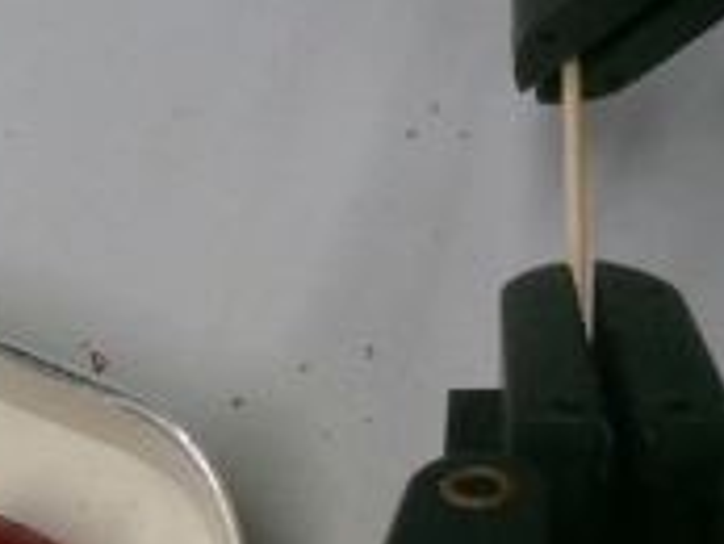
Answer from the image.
The spot at (642,487) or the spot at (303,512): which one is nearer the camera?
Options: the spot at (642,487) | the spot at (303,512)

the spot at (642,487)

Give me the depth of the spot at (315,495).
Options: 31.6cm | 14.6cm | 68.2cm

14.6cm

Does the spot at (629,119) fall at a range of less than 10cm from the camera?
Options: No | Yes

No

